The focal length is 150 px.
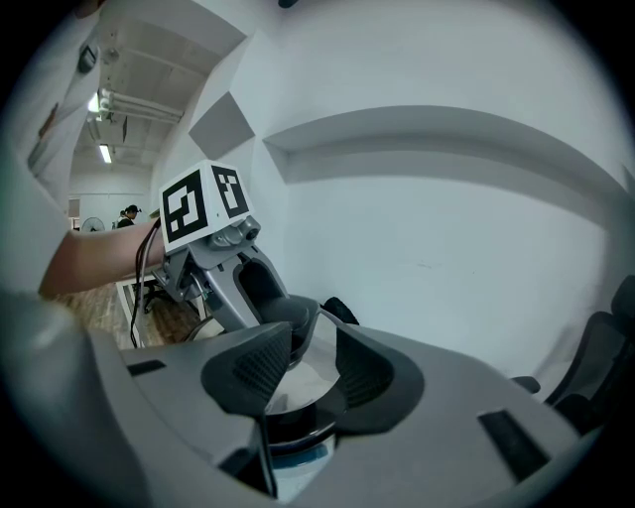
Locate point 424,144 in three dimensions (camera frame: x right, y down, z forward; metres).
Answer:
(0.351, -0.356, 0.370)

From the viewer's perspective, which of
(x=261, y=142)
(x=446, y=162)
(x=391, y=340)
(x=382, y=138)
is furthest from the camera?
(x=261, y=142)

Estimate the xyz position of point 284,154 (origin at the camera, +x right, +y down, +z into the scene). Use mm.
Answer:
(-150, -433, 589)

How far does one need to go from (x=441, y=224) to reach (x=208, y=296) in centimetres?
57.0

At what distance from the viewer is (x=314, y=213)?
1.925 ft

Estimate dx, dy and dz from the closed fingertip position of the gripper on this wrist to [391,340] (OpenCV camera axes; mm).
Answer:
(49, -1, -32)

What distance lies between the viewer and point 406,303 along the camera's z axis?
456mm

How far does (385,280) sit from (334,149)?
20.63 inches

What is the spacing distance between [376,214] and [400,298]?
297 millimetres

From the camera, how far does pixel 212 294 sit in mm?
122

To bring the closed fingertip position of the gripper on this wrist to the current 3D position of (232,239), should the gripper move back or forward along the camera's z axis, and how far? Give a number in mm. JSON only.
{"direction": "forward", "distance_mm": 36}

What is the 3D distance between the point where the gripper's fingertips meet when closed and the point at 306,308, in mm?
72

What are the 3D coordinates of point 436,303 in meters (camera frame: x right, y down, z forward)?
(0.392, 0.171, 0.409)

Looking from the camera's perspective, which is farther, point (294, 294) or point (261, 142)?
point (294, 294)

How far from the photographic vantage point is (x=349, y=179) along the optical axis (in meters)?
0.505

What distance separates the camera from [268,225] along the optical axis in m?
0.586

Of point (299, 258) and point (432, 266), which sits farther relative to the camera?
point (299, 258)

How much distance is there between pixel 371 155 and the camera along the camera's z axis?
0.457 m

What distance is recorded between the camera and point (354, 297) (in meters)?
0.541

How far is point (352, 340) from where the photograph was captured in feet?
0.275

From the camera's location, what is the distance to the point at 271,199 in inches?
22.76

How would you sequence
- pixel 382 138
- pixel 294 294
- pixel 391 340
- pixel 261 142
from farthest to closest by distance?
pixel 294 294 → pixel 261 142 → pixel 382 138 → pixel 391 340

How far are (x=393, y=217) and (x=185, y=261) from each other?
1.699ft

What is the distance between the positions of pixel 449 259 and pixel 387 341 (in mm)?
486

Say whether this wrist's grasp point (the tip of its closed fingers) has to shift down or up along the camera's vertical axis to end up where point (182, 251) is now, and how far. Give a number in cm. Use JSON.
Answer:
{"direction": "up", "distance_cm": 5.3}

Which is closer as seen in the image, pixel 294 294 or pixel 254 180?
pixel 254 180

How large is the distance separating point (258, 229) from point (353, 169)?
0.467 m
